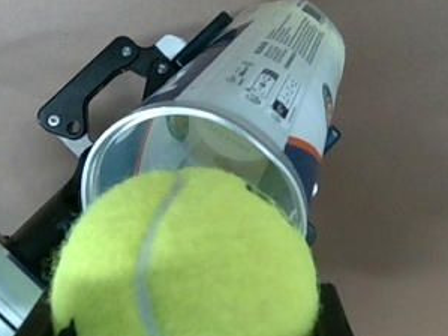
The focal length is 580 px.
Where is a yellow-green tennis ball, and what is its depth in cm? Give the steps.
Position in the image: (186, 281)
Edges: (53, 311), (316, 311)
Apparent size = 316 - 53 = 263 px
Physical size ≈ 5.8 cm
Distance = focal length * physical size / apparent size = 580 * 5.8 / 263 = 12.8 cm
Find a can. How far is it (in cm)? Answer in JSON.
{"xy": [246, 110], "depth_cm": 19.4}
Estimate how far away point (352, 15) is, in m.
0.36
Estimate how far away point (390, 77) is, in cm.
36.5
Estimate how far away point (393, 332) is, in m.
0.42
